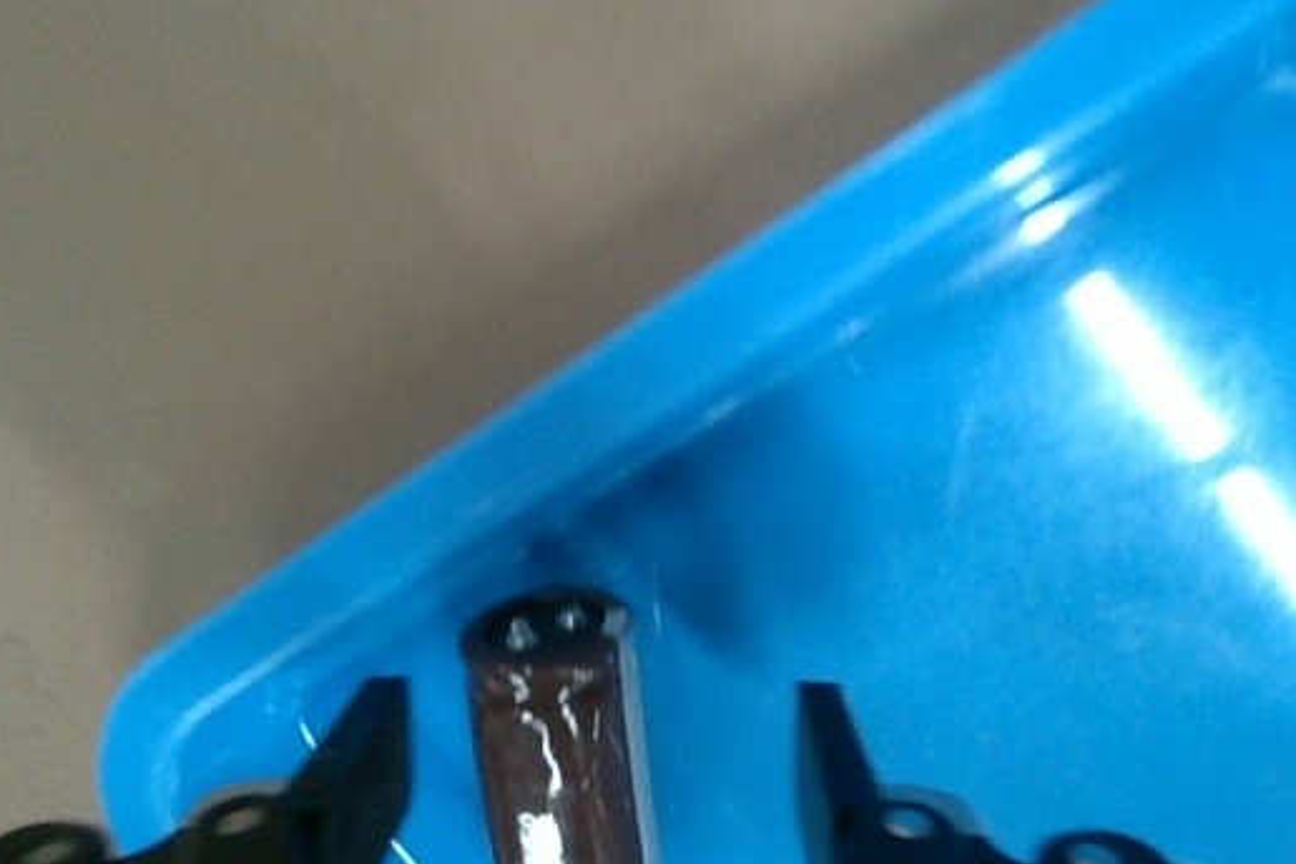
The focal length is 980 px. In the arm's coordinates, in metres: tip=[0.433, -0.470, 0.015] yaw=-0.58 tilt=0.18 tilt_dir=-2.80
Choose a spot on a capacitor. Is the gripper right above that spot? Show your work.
Capacitor: pixel (566, 777)
Where the gripper would land: (599, 760)
Error right in the image ≈ -0.001 m
Error up in the image ≈ 0.009 m
Image right, in the arm's axes = (cos(yaw), sin(yaw)) = (cos(-0.58), sin(-0.58)) = (0.836, -0.548)
Image up, in the arm's axes = (-sin(yaw), cos(yaw)) = (0.548, 0.836)
Move = error right × image right + error up × image up = -0.001 × (0.836, -0.548) + 0.009 × (0.548, 0.836) = (0.004, 0.008) m
New position = tip + move = (0.433, -0.470) + (0.004, 0.008) = (0.437, -0.462) m
Distance to move = √(0.004² + 0.008²) = 0.009 m
Lined up (within 0.02 m)? 0.009 < 0.02, so yes
